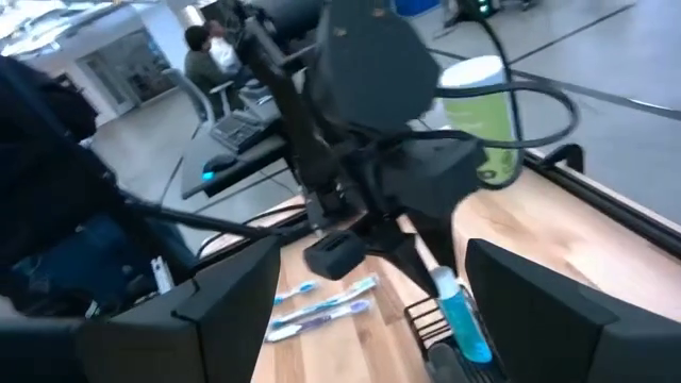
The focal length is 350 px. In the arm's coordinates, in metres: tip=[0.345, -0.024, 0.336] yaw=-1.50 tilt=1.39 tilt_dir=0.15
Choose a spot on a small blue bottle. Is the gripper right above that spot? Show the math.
Small blue bottle: pixel (460, 318)
Spot straight below the gripper: below the picture
Gap right in the picture ≈ 0.019 m
Gap up in the picture ≈ 0.115 m
Picture right, in the arm's axes = (cos(yaw), sin(yaw)) = (cos(-1.50), sin(-1.50)) = (0.071, -0.997)
Picture up, in the arm's axes = (-sin(yaw), cos(yaw)) = (0.997, 0.071)
Move = gap right * picture right + gap up * picture up = 0.019 * (0.071, -0.997) + 0.115 * (0.997, 0.071) = (0.116, -0.011) m
New position = tip + move = (0.345, -0.024) + (0.116, -0.011) = (0.461, -0.035) m
Length of the move = sqrt(0.116^2 + (-0.011)^2) = 0.117 m
Lined up (within 0.02 m)? 0.117 >= 0.02, so no
